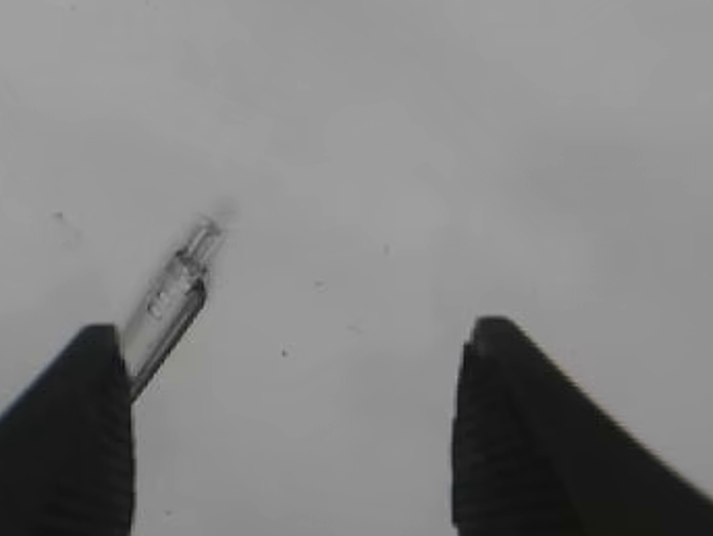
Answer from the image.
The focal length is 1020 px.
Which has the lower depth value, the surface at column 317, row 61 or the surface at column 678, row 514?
The surface at column 678, row 514
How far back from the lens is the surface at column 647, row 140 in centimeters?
31 cm
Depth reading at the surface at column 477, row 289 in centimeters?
32 cm
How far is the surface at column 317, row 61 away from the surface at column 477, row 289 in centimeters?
9 cm
